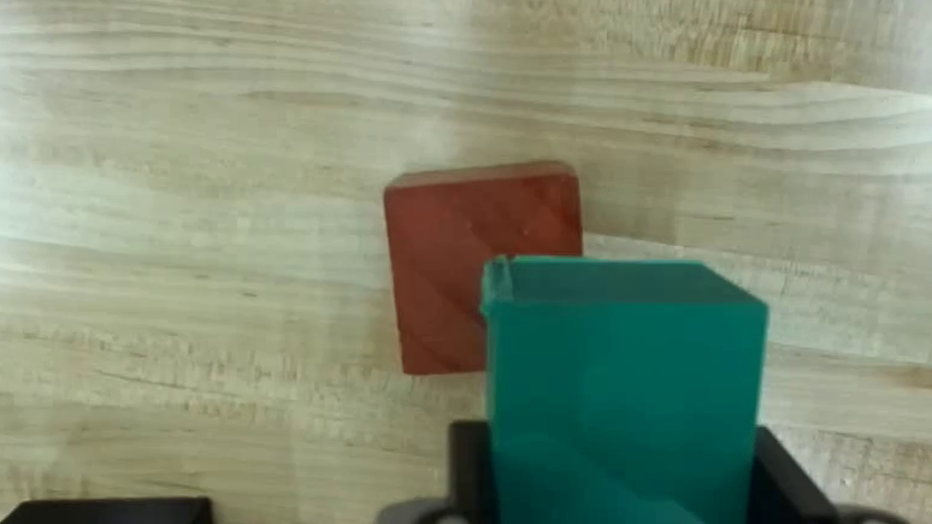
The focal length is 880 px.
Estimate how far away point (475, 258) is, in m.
0.22
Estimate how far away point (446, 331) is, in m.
0.23
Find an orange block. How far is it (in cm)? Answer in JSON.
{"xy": [450, 222], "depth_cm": 22.0}
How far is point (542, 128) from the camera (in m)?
0.26
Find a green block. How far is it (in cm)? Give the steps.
Pixel: (627, 422)
Endpoints: (487, 401), (758, 407)
Size in pixels = √((758 − 487)² + (407 − 401)²) = 271 px
Physical size ≈ 4.5 cm
Distance = focal length × physical size / size in pixels = 880 × 4.5 / 271 = 14.6 cm
